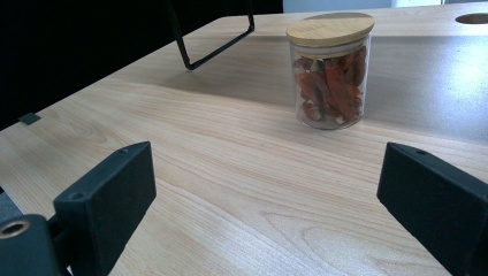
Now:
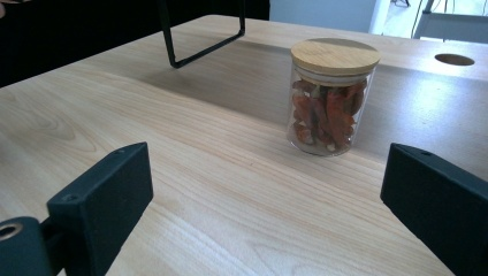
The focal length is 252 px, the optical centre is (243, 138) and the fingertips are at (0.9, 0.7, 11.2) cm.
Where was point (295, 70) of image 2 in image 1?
[293, 49]
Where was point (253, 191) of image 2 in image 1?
[265, 168]
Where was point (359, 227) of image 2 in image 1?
[368, 189]
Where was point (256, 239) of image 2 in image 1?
[267, 209]
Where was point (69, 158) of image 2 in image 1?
[102, 157]
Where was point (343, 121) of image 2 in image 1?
[347, 92]
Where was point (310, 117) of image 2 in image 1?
[314, 94]
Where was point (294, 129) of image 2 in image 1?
[303, 108]
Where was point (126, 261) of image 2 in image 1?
[152, 235]
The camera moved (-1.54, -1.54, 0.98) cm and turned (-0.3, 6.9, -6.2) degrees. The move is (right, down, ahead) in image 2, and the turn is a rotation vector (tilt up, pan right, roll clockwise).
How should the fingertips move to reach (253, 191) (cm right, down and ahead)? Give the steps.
Match in image 1: (265, 168)
Lens distortion: small
Without the rotation = (265, 168) rotated by (0.3, -6.9, 6.2) degrees = (231, 167)
Shift in y = 167 - 191 = -24 px
Pixels from centre = 167 - 138 = 29 px
Depth = (focal length * move down - pixels from centre * move ahead) / shift = (252 * (-1.54) - 29 * 0.98) / (-24) = (-388.08 - 28.42) / (-24) = -416.5 / (-24) = 17.4 cm
Right of the camera = (x - centre x) * depth / focal length = (253 - 243) * 17.4 / 252 = 0.7 cm
Down from the camera = (y - centre y) * depth / focal length = (191 - 138) * 17.4 / 252 = 3.7 cm
Offset = (right, down, depth) - fingertips = (0.7, 3.7, 17.4) - (0.9, 0.7, 11.2) = (-0.2, 3.0, 6.2) cm
Between the fingers? no
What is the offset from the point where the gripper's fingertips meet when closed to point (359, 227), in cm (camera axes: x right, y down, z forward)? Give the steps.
Match in image 1: (368, 189)
Lens distortion: small
Without the rotation = (368, 189) rotated by (0.3, -6.9, 6.2) degrees = (326, 196)
Shift in x = 326 - 359 = -33 px
Pixels from centre = 326 - 243 = 83 px
Depth = (focal length * move right - pixels from centre * move ahead) / shift = (252 * (-1.54) - 83 * 0.98) / (-33) = (-388.08 - 81.34) / (-33) = -469.42 / (-33) = 14.2 cm
Right of the camera = (x - centre x) * depth / focal length = (359 - 243) * 14.2 / 252 = 6.5 cm
Down from the camera = (y - centre y) * depth / focal length = (227 - 138) * 14.2 / 252 = 5.0 cm
Offset = (right, down, depth) - fingertips = (6.5, 5.0, 14.2) - (0.9, 0.7, 11.2) = (5.6, 4.3, 3.0) cm
Between the fingers? no
